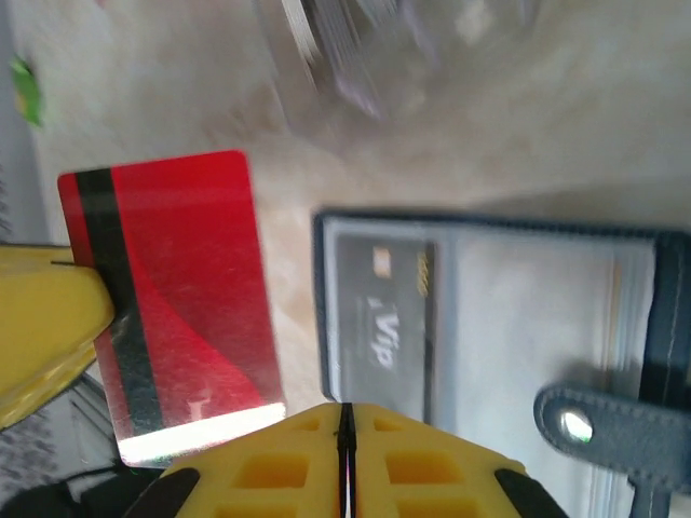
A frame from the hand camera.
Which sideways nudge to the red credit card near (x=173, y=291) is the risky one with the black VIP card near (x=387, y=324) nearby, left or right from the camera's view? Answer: Right
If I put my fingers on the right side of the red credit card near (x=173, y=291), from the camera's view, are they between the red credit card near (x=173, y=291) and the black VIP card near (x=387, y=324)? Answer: Yes
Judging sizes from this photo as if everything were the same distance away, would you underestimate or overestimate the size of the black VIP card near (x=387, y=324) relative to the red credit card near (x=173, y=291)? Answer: Underestimate
